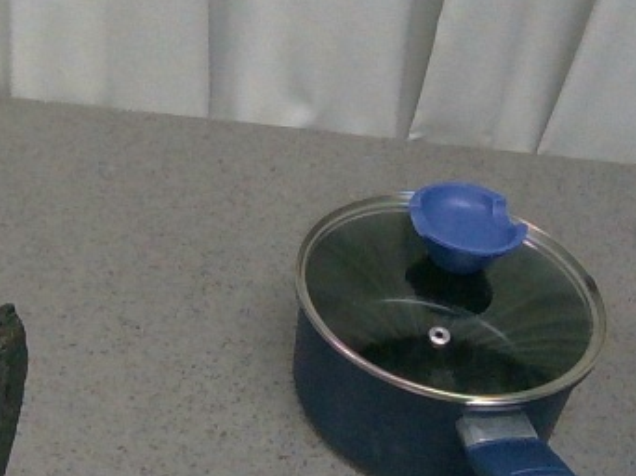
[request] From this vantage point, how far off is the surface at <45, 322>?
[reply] 479 mm.
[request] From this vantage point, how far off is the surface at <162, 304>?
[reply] 504 mm.
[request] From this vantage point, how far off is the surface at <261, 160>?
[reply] 673 mm.
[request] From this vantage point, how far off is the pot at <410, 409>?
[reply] 360 mm.
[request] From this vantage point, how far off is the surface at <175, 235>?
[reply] 570 mm.
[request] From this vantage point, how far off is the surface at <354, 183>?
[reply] 657 mm.
